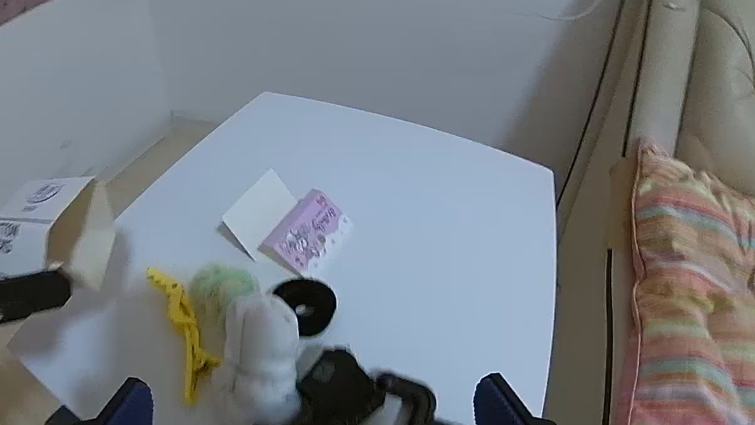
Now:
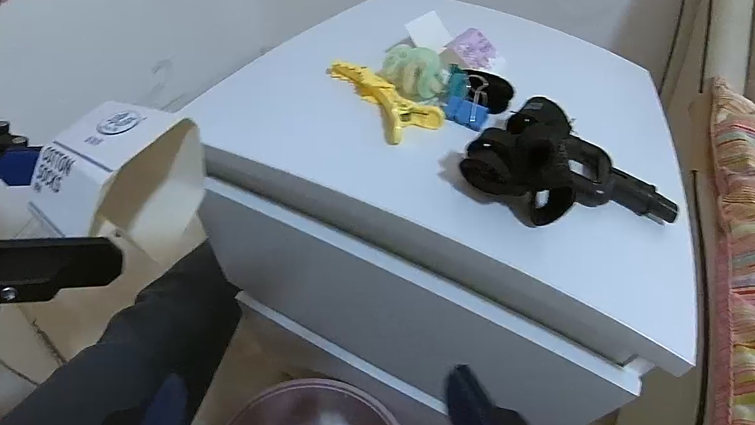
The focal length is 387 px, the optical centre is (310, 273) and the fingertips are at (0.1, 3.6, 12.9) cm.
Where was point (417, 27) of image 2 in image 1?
[243, 206]
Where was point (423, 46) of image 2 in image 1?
[242, 244]
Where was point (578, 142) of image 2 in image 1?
[399, 381]
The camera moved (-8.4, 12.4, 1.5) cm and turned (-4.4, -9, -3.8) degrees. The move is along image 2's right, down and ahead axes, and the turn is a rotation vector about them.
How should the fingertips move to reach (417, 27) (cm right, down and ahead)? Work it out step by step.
Same point in image 1: (243, 206)
Lens distortion: too large to triangulate
Depth ≈ 24.5 cm
Right of the camera ≈ 8.2 cm
Down from the camera ≈ -18.8 cm
From the fingertips = (right, down, depth) - fingertips = (8.2, -18.8, 24.5) - (0.1, 3.6, 12.9) = (8.1, -22.4, 11.6) cm
Between the fingers? no
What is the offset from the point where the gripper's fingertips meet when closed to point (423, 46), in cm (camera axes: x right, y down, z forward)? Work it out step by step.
Same point in image 1: (242, 244)
Lens distortion: too large to triangulate
Depth ≈ 25.0 cm
Right of the camera ≈ 8.6 cm
Down from the camera ≈ -17.3 cm
From the fingertips = (right, down, depth) - fingertips = (8.6, -17.3, 25.0) - (0.1, 3.6, 12.9) = (8.5, -20.9, 12.1) cm
Between the fingers? no
